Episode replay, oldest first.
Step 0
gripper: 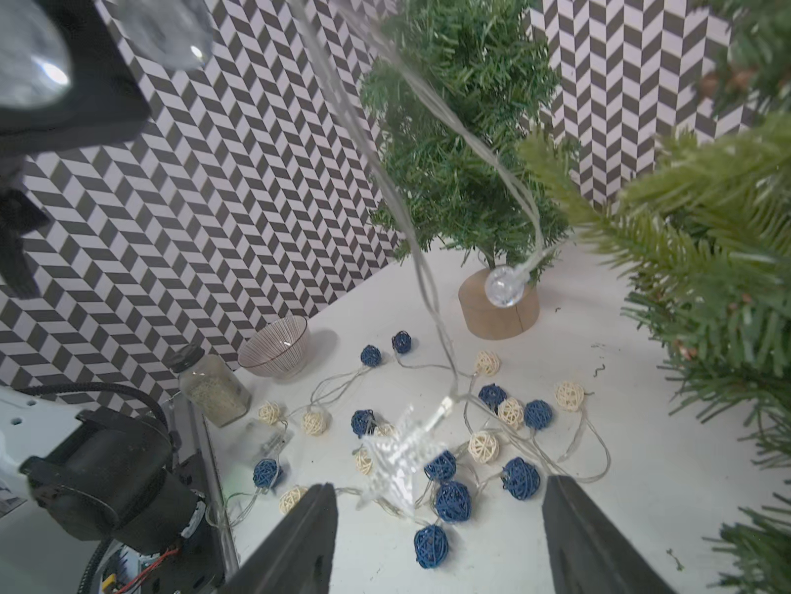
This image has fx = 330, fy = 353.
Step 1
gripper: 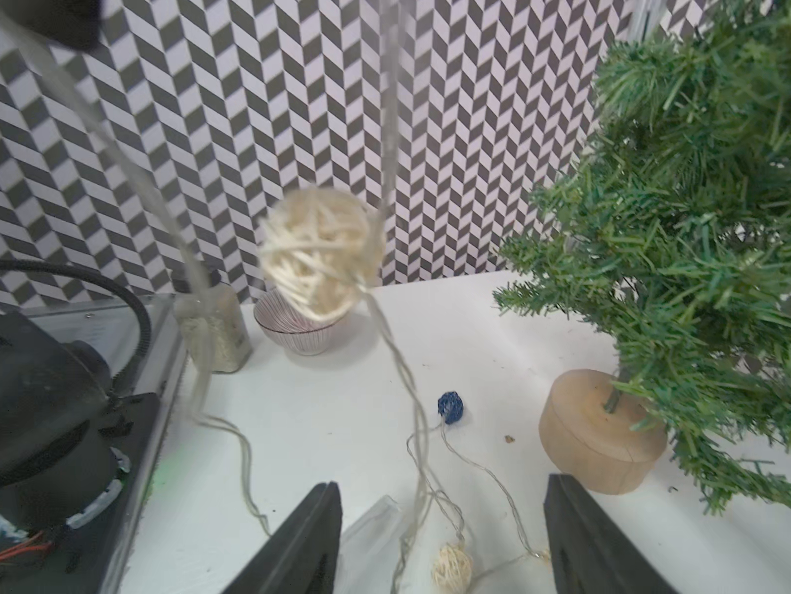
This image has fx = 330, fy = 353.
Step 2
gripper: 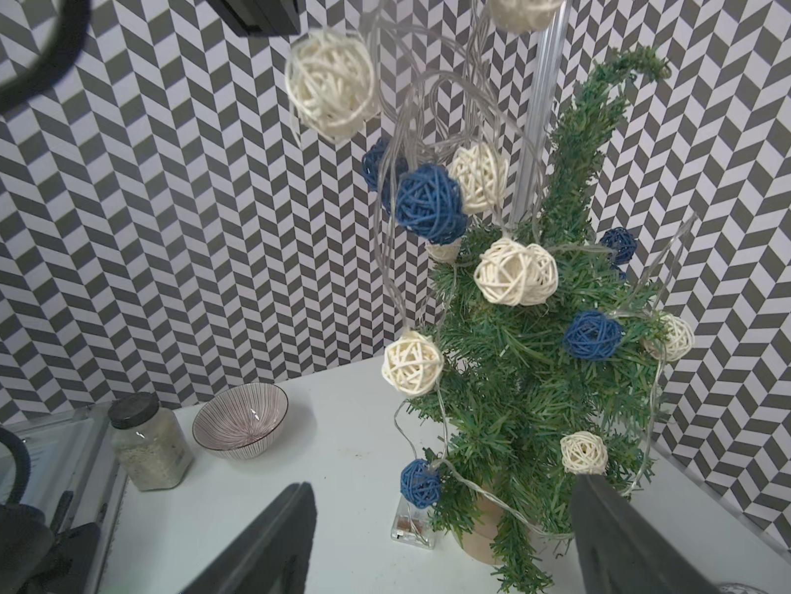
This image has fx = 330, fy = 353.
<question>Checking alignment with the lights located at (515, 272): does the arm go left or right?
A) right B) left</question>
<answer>A</answer>
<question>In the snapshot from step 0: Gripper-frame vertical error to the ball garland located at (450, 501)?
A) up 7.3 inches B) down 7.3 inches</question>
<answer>B</answer>
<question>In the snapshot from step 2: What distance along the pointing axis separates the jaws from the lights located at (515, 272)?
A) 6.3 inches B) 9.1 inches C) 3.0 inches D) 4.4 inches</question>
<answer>D</answer>
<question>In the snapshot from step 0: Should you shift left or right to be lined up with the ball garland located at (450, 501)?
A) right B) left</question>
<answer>A</answer>
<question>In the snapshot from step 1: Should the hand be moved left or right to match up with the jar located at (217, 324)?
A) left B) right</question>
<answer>A</answer>
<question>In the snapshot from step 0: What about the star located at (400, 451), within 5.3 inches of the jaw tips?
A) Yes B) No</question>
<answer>B</answer>
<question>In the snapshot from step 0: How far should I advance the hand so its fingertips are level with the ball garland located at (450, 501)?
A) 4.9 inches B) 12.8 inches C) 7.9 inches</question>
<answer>A</answer>
